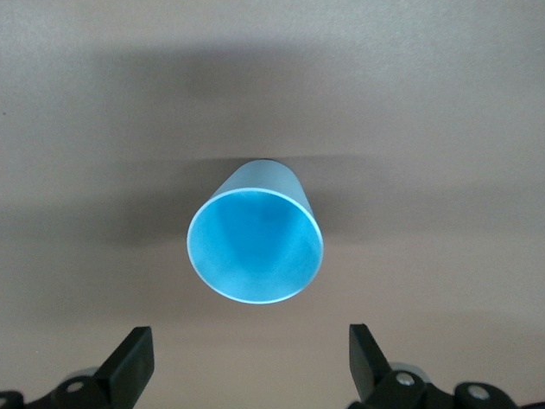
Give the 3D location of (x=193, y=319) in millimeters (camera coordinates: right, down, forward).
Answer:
(-76, 111, 321)

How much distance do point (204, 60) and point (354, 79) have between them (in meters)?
0.101

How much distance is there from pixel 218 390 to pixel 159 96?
30.8 cm

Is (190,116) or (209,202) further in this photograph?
(190,116)

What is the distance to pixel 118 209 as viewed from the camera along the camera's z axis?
0.906 feet

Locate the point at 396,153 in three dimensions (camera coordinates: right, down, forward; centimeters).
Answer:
(9.1, -3.7, 24.3)

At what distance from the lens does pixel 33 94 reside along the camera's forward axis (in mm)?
239

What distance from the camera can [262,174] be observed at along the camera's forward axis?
0.205m

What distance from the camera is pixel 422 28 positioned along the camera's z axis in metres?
0.208

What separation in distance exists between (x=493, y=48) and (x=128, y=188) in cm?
27.6

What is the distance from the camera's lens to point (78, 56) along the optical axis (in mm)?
227

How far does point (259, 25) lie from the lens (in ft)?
0.698

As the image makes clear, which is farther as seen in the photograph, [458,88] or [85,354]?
[85,354]

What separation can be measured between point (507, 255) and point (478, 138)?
4.27 inches

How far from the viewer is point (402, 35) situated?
211 millimetres

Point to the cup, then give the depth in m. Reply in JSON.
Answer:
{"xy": [256, 244], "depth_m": 0.252}

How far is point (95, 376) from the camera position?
4.41 inches
